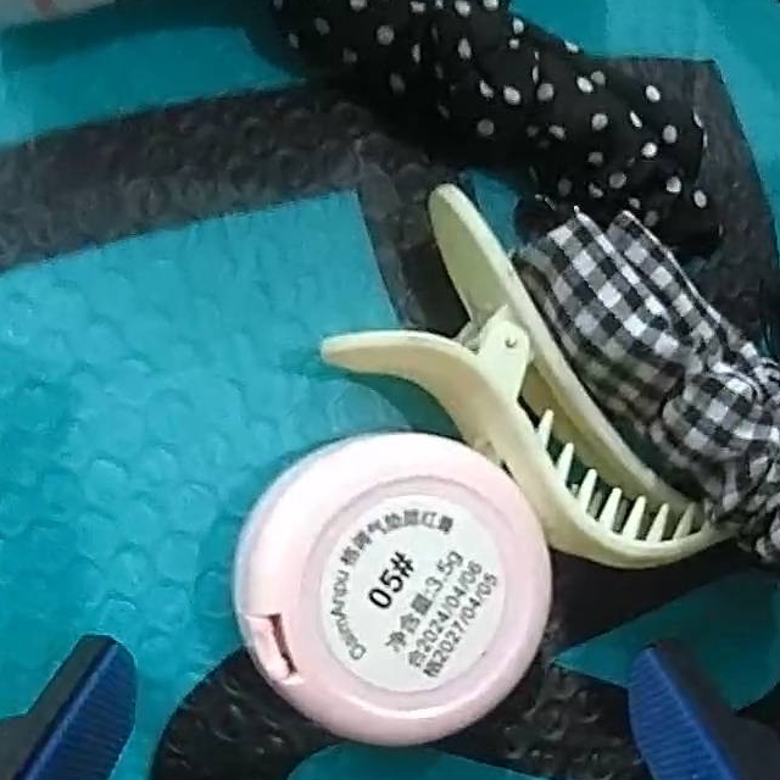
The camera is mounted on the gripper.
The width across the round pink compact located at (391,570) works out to 5 cm.
